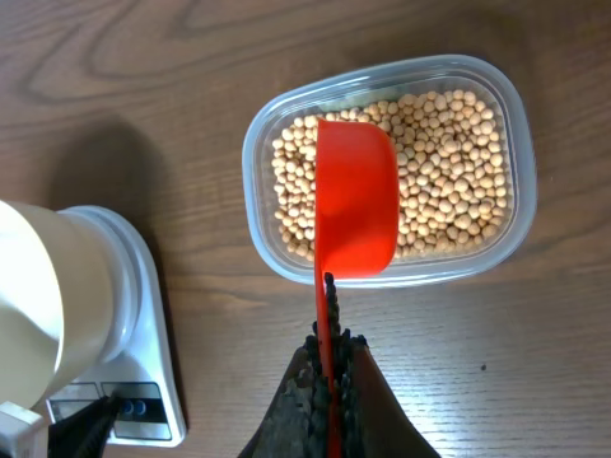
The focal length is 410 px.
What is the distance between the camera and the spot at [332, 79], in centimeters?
Approx. 23.2 centimeters
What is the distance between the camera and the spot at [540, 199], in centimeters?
Approx. 25.7 centimeters
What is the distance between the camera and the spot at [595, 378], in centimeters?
Approx. 24.9 centimeters
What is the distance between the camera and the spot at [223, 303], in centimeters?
Approx. 35.1 centimeters
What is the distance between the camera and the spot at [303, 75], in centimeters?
Approx. 31.4 centimeters
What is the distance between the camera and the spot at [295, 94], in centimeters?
Approx. 23.9 centimeters
